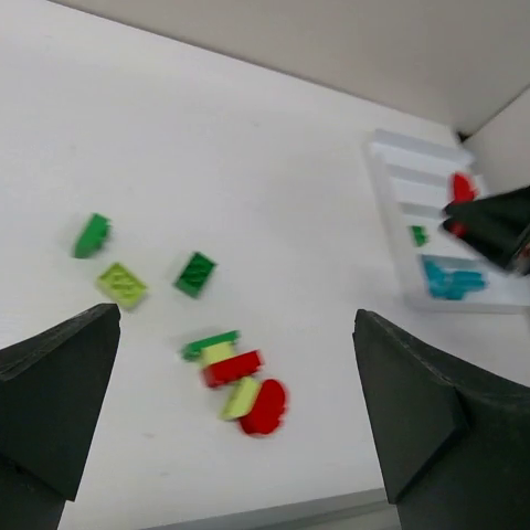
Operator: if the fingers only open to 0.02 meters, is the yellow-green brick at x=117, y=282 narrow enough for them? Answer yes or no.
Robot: no
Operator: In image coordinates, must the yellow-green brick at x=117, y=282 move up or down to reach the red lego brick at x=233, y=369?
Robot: down
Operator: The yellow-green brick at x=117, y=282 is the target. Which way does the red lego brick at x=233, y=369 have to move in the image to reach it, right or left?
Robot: left
